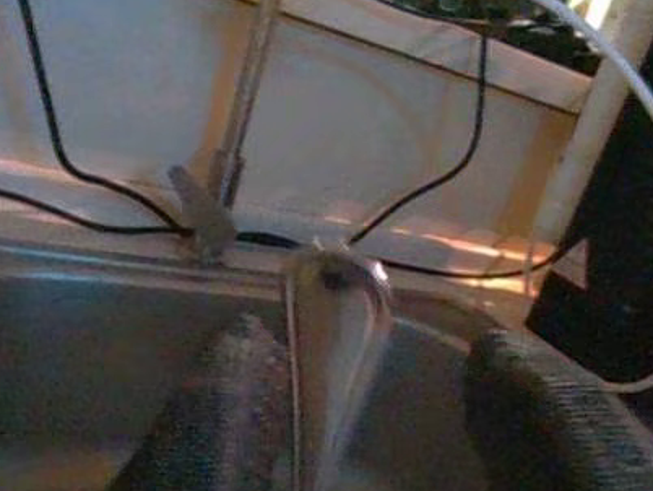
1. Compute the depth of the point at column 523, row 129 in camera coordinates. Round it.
around 65 cm
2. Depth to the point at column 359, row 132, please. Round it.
around 59 cm
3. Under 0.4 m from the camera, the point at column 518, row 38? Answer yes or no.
no
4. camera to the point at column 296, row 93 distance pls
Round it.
around 55 cm
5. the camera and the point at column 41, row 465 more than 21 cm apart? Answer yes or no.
yes
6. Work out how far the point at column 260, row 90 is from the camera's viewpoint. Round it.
around 53 cm
